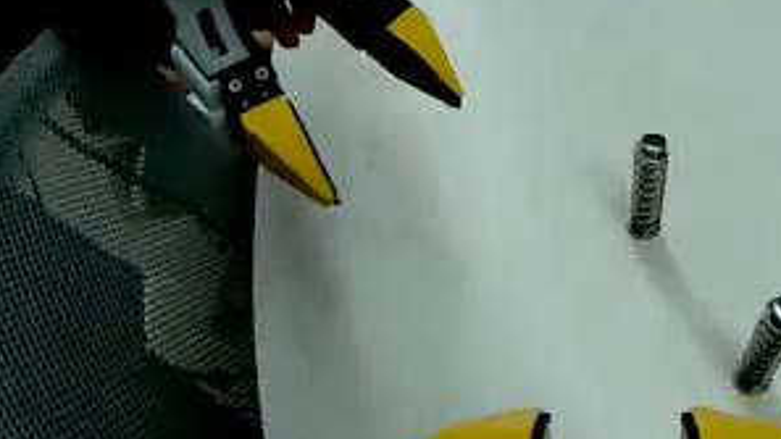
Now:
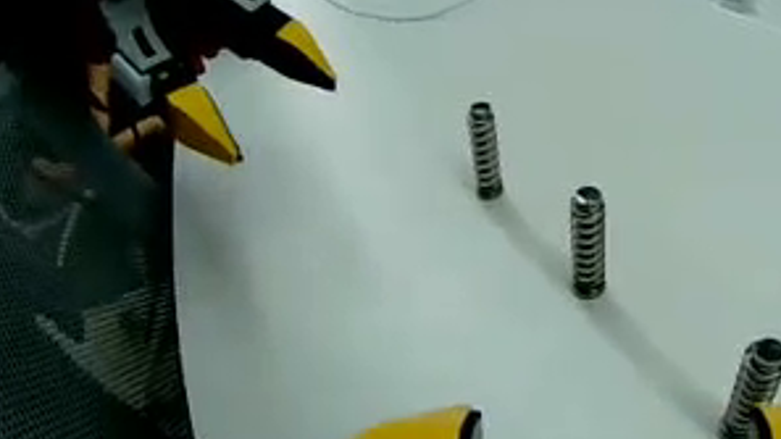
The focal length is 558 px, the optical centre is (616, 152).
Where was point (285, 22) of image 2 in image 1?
[399, 10]
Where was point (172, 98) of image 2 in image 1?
[247, 119]
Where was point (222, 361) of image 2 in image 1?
[303, 410]
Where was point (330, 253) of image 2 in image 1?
[441, 285]
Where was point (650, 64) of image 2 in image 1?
out of view
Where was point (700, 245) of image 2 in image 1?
out of view
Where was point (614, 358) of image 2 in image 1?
out of view
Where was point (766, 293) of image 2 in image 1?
out of view
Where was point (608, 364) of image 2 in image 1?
out of view
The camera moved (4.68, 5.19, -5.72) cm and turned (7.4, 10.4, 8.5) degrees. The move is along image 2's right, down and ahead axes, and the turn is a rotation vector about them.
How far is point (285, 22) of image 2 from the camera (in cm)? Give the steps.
In image 1: (399, 10)
Lens distortion: too large to triangulate
Depth by eye ≈ 26.6 cm
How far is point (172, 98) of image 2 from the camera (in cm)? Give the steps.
In image 1: (247, 119)
Lens distortion: too large to triangulate
Depth by eye ≈ 20.1 cm
